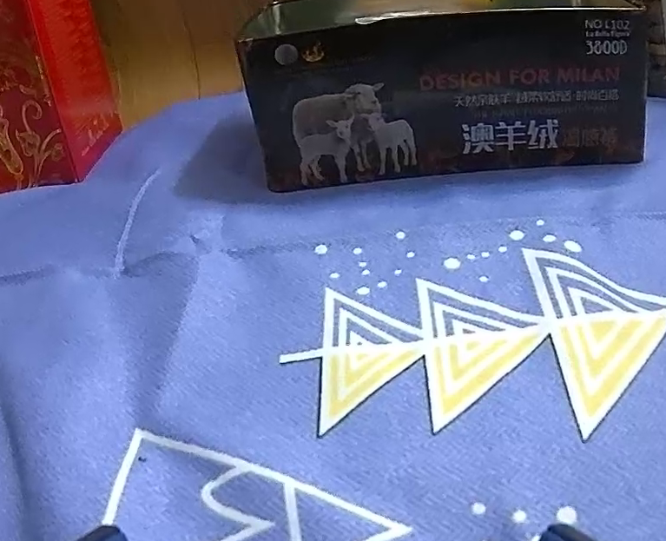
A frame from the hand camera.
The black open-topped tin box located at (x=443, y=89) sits 30.2 cm from the camera.
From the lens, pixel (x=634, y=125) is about 30.5 cm away.
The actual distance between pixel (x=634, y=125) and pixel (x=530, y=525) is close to 23.0 cm.
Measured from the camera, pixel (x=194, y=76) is 49.9 cm away.
